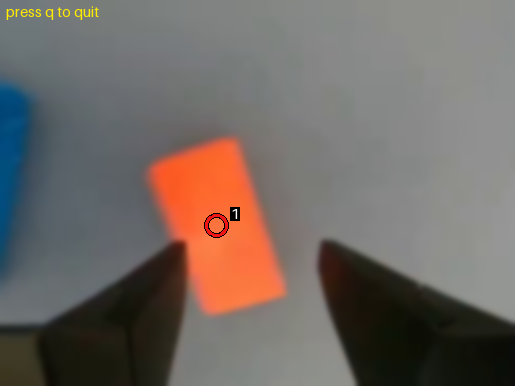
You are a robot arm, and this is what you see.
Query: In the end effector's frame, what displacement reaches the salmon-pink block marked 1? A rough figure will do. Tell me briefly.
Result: Head 1 cm to the left, 1 cm up and 1 cm forward.
